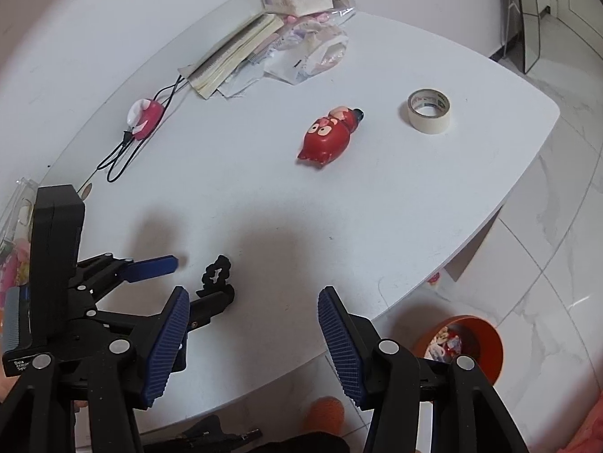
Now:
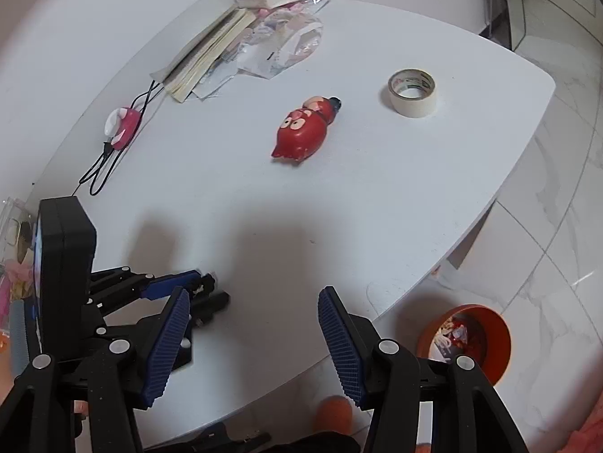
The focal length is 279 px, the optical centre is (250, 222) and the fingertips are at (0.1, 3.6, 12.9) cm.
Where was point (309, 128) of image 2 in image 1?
[334, 135]
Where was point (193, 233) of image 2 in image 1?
[204, 228]
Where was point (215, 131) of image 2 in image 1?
[240, 130]
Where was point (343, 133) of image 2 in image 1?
[363, 143]
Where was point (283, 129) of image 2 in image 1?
[311, 134]
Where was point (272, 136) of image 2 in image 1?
[298, 140]
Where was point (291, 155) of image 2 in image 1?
[316, 158]
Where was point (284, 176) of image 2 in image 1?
[306, 177]
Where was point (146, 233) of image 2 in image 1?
[155, 224]
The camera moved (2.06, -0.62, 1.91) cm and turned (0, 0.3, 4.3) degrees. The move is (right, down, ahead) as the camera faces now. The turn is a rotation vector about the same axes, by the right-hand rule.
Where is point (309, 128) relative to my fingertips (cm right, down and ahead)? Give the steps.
Match in image 1: (334, 135)
Lens distortion: too large to triangulate
Estimated depth ≈ 22.7 cm
Right of the camera ≈ 5.1 cm
Down from the camera ≈ -8.1 cm
Offset = (right, down, depth) − fingertips = (5.1, -8.1, 22.7) − (0.1, 3.6, 12.9) = (5.0, -11.7, 9.8) cm
Between the fingers? no
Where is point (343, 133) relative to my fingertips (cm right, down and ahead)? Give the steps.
Match in image 1: (363, 143)
Lens distortion: too large to triangulate
Estimated depth ≈ 23.7 cm
Right of the camera ≈ 8.6 cm
Down from the camera ≈ -8.2 cm
Offset = (right, down, depth) − fingertips = (8.6, -8.2, 23.7) − (0.1, 3.6, 12.9) = (8.5, -11.8, 10.8) cm
Between the fingers? no
